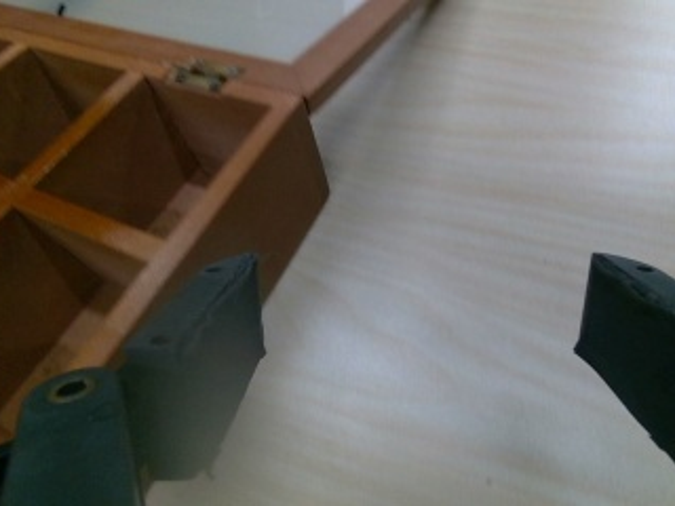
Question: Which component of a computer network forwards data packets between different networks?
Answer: A router

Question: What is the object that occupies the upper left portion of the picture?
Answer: It is a brown wooden box divided into compartments.

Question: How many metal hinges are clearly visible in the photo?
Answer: There is one metal hinge clearly visible.

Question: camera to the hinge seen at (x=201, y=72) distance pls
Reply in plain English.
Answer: The hinge seen at (x=201, y=72) sits about 6.8 inches away.

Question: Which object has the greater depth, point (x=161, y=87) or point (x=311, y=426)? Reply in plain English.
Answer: It's point (x=161, y=87).

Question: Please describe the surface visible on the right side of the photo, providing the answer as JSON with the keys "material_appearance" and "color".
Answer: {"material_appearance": "wood grain", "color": "pale beige"}

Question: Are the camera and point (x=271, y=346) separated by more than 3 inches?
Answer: yes

